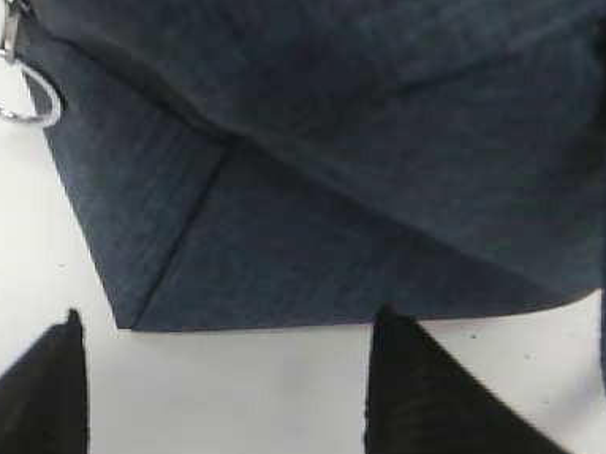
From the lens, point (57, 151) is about 220 millimeters away.
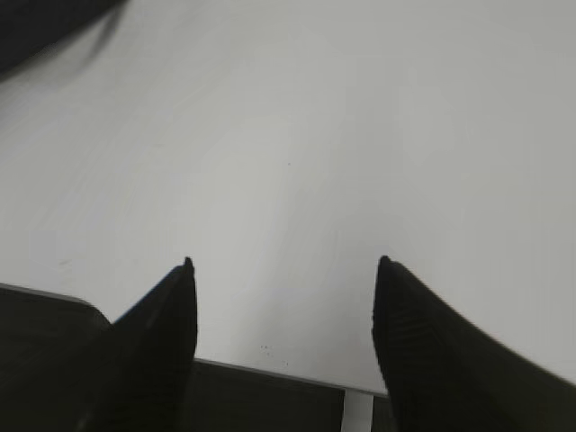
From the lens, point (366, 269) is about 353 millimeters away.
